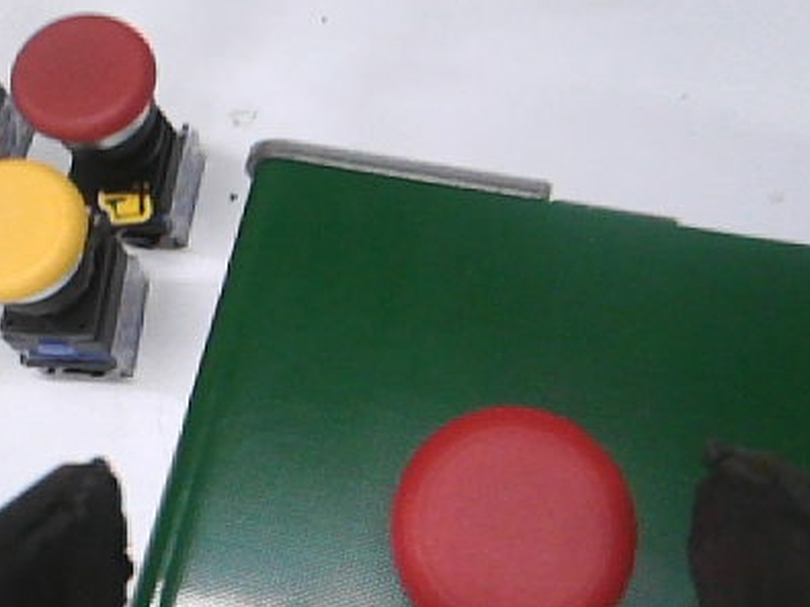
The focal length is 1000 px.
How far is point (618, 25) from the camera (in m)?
0.355
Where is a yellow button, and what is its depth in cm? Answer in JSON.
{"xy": [11, 222], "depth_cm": 24.9}
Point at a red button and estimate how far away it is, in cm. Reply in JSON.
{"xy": [513, 511], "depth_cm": 15.6}
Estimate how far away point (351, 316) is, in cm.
24.8
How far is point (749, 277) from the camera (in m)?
0.247
